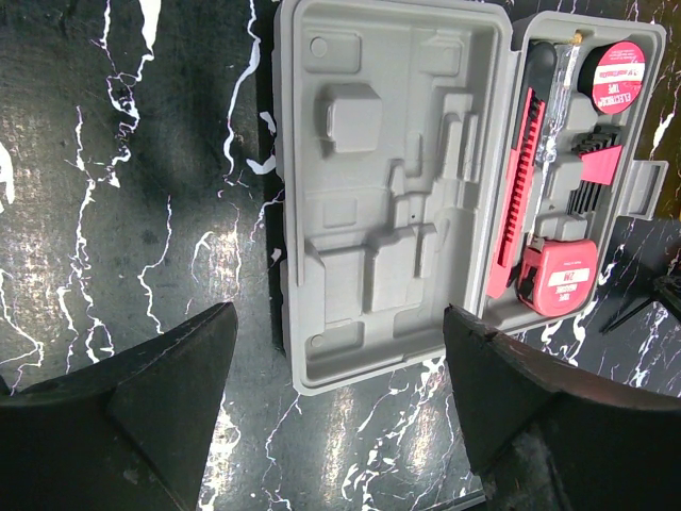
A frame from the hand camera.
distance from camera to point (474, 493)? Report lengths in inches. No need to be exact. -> 16
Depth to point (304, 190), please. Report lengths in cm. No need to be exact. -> 21
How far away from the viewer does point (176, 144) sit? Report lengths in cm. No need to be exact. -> 18
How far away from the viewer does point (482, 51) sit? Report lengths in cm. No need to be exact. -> 21
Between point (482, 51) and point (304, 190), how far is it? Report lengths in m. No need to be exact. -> 0.12
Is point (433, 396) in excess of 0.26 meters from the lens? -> Yes.
